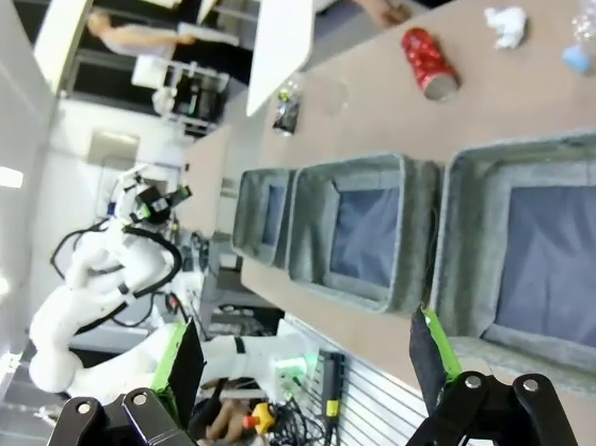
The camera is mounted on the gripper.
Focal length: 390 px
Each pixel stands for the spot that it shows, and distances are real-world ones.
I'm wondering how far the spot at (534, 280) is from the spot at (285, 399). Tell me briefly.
Just about 32.2 inches.
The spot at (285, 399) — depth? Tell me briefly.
Somewhere near 39.6 inches.
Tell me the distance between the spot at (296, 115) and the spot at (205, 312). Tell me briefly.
About 54.1 inches apart.
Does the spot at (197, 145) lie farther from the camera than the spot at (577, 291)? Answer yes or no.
yes
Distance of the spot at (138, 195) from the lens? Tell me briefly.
Roughly 33.0 inches from the viewpoint.
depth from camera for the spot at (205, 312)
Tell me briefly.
Looks like 79.3 inches.
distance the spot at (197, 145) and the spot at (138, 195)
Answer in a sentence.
That's roughly 69.1 inches.
